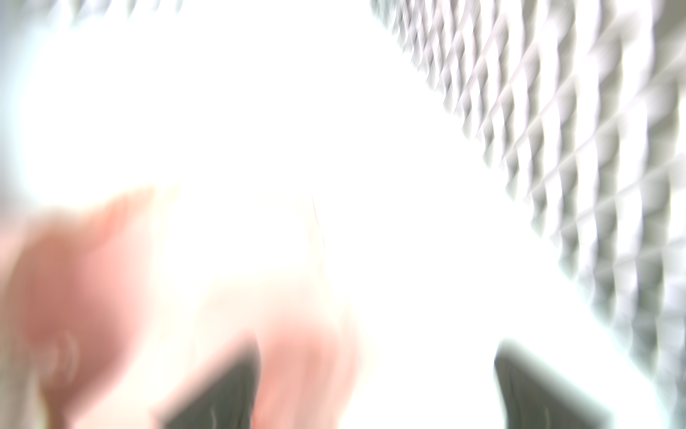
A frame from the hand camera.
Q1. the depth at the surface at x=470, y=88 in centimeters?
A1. 33.6 centimeters.

